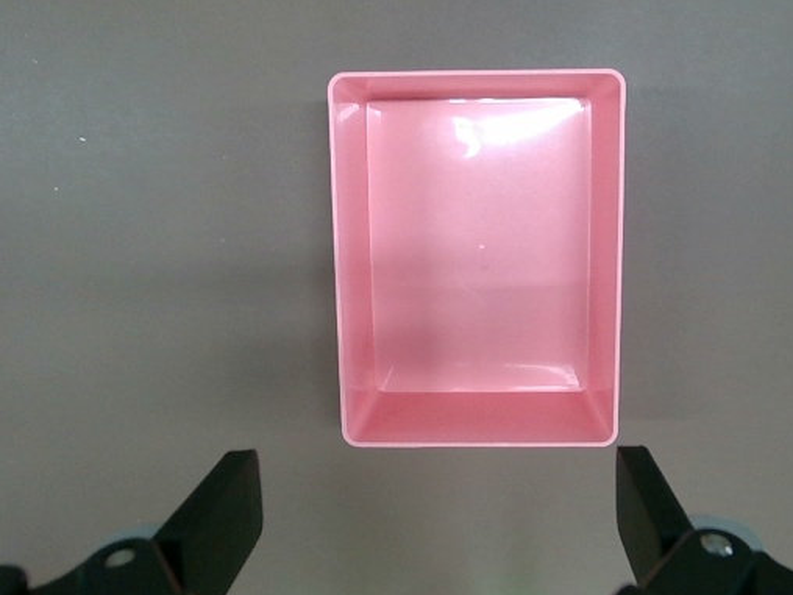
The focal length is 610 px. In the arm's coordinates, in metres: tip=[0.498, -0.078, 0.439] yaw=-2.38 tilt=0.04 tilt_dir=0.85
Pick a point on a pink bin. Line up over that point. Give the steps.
Pink bin: pixel (480, 180)
Going straight down, the gripper lands at: (482, 245)
Error right in the image ≈ -0.002 m
Error up in the image ≈ 0.064 m
Image right, in the arm's axes = (cos(yaw), sin(yaw)) = (cos(-2.38), sin(-2.38)) = (-0.724, -0.690)
Image up, in the arm's axes = (-sin(yaw), cos(yaw)) = (0.690, -0.724)
Move = error right * image right + error up * image up = -0.002 * (-0.724, -0.690) + 0.064 * (0.690, -0.724) = (0.046, -0.045) m
New position = tip + move = (0.498, -0.078) + (0.046, -0.045) = (0.544, -0.123) m
Length of the move = sqrt(0.046^2 + (-0.045)^2) = 0.064 m
Already lined up (within 0.02 m)? 0.064 >= 0.02, so no
